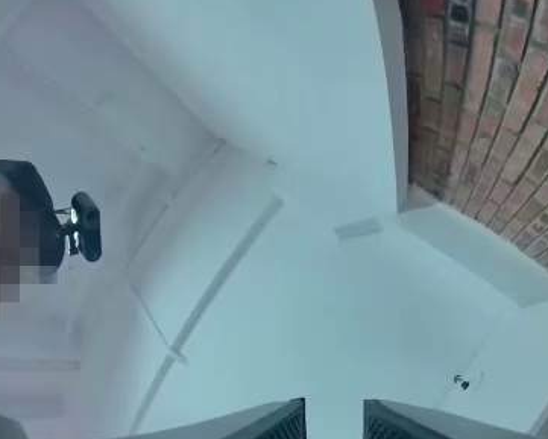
For this image, determine the depth of the surface at (178, 293). Measure in meters. Answer: 1.471
How far into the scene is the surface at (298, 110), counting from the camera, in meters? Answer: 0.844
Do you think the surface at (169, 210) or the surface at (442, 131) is closer to the camera? Answer: surface at (442, 131)
From this vantage point, how far off is the surface at (497, 178), in meters? Answer: 0.507
is the surface at (345, 126) more distant from the lens than the surface at (277, 269)
Answer yes or no. Answer: No.
How far from the surface at (497, 178) is the surface at (345, 126), in meters? Answer: 0.499
how far is the surface at (169, 210) from the surface at (442, 131) in real life
Measure in meters. Answer: 1.889
The surface at (298, 110) to the surface at (178, 293), how far, in meters? Answer: 1.285
